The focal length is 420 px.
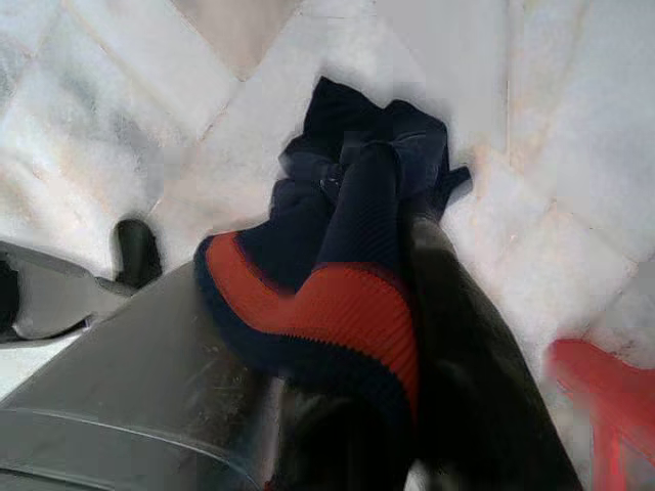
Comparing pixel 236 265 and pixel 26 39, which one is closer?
pixel 236 265

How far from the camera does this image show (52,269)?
35.8 centimetres

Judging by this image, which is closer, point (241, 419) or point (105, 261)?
point (241, 419)

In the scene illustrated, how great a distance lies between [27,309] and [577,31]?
74.1 centimetres

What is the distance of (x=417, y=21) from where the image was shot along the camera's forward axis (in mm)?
591

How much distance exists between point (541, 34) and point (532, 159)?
0.17 metres

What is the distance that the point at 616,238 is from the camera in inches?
24.68

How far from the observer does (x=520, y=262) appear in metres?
0.63

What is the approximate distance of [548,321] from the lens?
645mm

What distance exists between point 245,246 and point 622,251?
0.70m

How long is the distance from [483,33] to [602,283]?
419mm

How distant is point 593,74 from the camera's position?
59.2cm

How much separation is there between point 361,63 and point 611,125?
37.5 centimetres

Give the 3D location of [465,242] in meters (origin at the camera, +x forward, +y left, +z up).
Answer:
(0.631, -0.208, -0.007)

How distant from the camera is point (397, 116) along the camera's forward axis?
605mm

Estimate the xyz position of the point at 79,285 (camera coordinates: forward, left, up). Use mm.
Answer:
(376, 229, -44)

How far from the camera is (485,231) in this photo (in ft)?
2.06

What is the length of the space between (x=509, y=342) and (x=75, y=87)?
2.421ft

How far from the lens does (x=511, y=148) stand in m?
0.61

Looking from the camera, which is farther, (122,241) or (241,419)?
(122,241)

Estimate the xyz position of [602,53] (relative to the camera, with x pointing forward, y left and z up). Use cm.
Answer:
(58.8, -39.0, 26.3)
